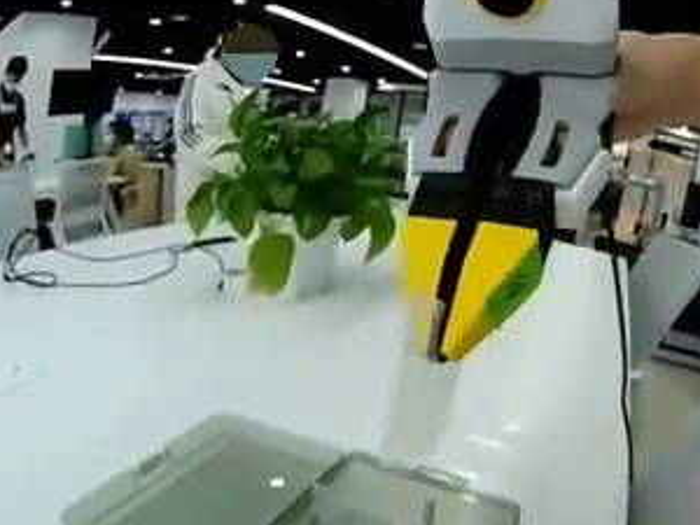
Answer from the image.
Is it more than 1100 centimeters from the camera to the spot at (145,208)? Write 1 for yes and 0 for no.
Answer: 0
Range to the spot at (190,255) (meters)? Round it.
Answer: 0.98 meters or so.
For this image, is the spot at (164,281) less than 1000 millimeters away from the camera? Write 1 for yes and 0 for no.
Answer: 1
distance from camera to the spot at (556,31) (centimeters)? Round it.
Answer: Roughly 16 centimeters from the viewpoint.
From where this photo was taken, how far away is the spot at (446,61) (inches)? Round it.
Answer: The camera is 8 inches from the spot at (446,61).
